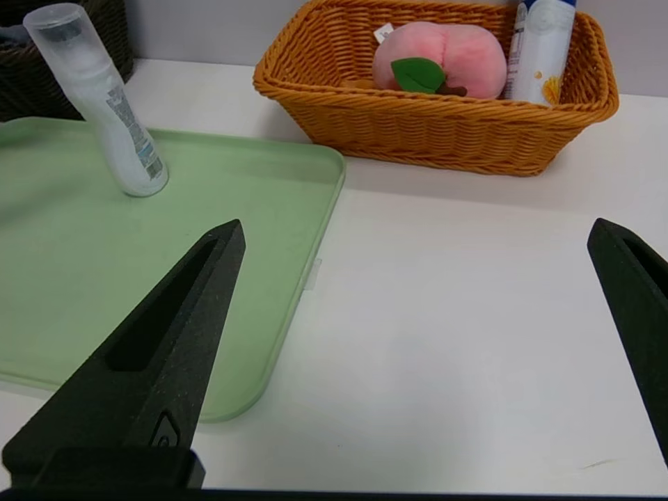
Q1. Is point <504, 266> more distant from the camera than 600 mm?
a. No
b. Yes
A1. a.

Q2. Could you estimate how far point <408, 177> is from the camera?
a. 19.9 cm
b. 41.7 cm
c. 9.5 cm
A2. b.

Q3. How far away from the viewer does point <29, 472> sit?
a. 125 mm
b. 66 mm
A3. b.

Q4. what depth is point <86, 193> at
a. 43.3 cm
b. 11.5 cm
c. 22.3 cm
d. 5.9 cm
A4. a.

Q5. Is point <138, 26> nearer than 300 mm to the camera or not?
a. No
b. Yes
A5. a.

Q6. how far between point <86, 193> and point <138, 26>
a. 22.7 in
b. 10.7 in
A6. b.

